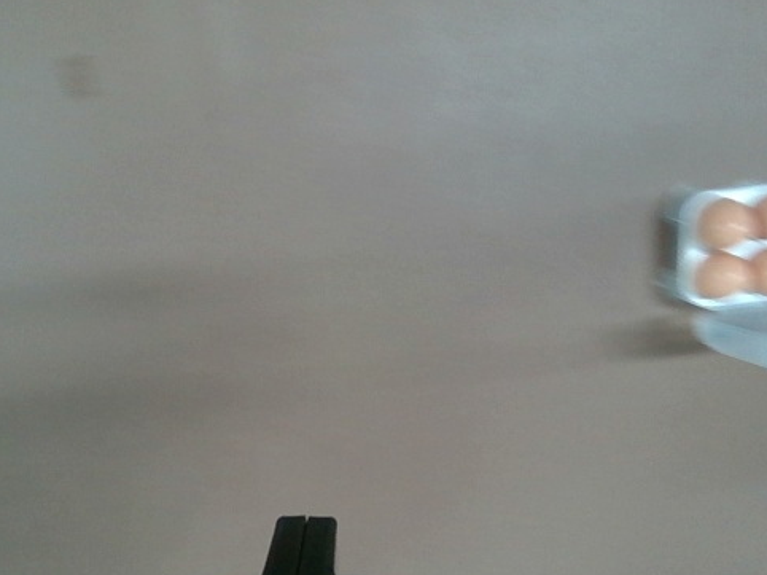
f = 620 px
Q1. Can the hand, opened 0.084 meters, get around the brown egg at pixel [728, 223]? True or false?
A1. True

